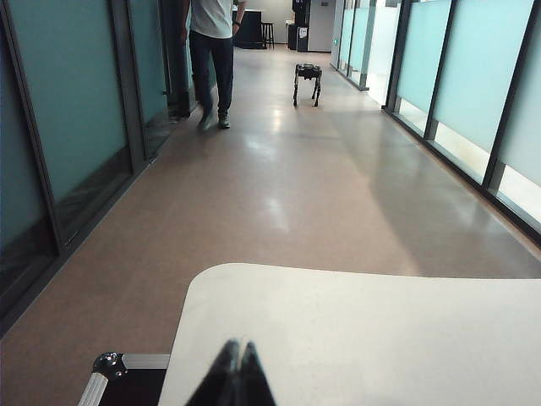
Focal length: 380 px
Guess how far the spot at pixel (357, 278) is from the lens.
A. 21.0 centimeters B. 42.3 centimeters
B
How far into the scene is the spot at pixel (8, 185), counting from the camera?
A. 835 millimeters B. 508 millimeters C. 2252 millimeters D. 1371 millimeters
D
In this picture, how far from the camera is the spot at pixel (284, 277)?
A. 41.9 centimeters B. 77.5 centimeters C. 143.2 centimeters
A
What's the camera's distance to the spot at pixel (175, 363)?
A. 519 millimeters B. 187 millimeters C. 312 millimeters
C
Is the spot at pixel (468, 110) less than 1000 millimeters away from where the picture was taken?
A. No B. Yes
A
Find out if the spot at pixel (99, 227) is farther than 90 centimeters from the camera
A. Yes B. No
A
